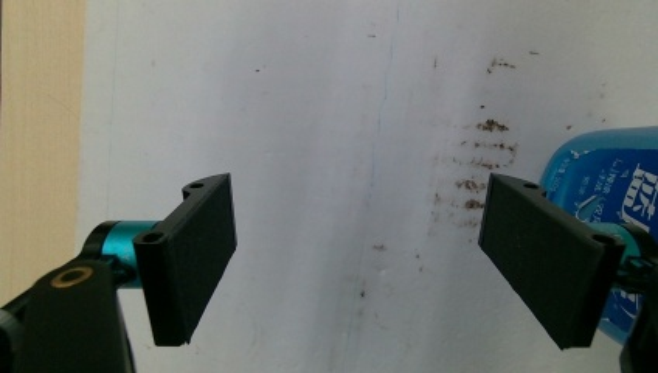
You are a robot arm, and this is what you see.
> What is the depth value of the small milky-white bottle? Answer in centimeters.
Small milky-white bottle not found.
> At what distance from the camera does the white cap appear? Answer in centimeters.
No white cap in this image.
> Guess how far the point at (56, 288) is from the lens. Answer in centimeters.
6.2 cm.
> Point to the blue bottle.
(612, 187)
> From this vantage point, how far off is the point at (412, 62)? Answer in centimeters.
19.1 cm.
